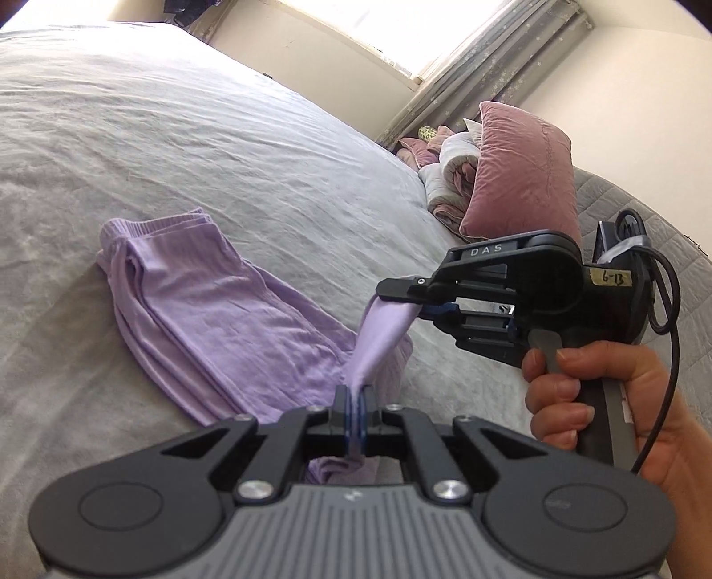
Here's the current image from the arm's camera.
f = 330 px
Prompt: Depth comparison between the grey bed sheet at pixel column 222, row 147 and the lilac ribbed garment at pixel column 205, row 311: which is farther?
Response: The grey bed sheet

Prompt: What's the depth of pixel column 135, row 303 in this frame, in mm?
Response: 182 millimetres

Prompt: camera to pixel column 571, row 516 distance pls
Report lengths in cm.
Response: 4.4 centimetres

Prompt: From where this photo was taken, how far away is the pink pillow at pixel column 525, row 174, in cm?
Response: 84.1 centimetres

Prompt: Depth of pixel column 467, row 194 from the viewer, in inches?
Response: 39.7 inches

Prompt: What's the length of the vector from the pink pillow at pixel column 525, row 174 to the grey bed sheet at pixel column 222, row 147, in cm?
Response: 83.9 centimetres

